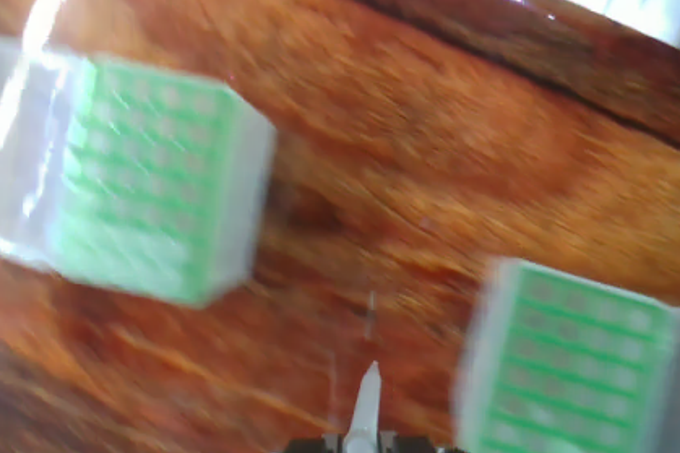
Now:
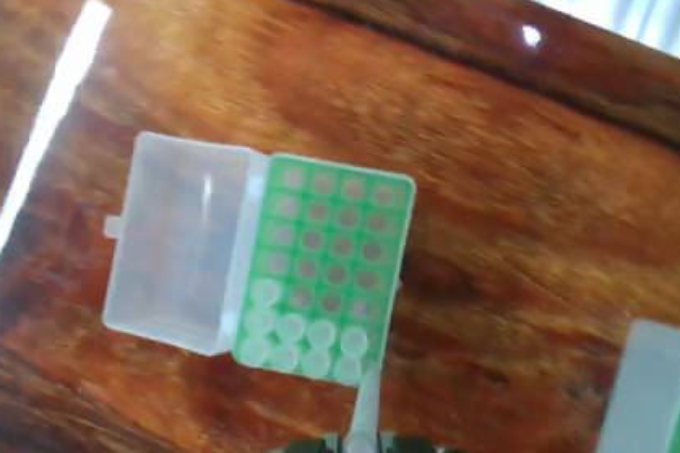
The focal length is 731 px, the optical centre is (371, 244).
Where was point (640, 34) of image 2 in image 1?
out of view
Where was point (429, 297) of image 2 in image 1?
[294, 228]
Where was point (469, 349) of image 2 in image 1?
[332, 280]
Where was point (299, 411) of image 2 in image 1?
[166, 339]
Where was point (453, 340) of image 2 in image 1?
[316, 270]
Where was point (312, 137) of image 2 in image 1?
[176, 59]
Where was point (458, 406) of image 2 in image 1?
[319, 336]
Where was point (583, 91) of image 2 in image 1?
[448, 23]
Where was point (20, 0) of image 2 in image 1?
out of view
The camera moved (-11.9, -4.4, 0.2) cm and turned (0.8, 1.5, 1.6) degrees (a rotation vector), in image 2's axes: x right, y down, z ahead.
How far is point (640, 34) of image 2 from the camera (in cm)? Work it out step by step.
In image 1: out of view, so can't triangulate
Depth ≈ 54.5 cm
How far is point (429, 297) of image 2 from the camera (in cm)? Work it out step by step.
In image 1: (294, 228)
Lens distortion: small
With the camera's turn undone = (294, 228) rotated by (-0.8, -1.5, -1.6) degrees = (274, 241)
Parallax in x = 274 - 429 = -155 px
Pixels from centre = 274 - 371 = -97 px
Depth = (focal length × move right - pixels from centre × move ahead) / parallax = (731 × (-11.9) - (-97) × 0.2) / (-155) = (-8698.9 - (-19.4)) / (-155) = -8679.5 / (-155) = 56.0 cm
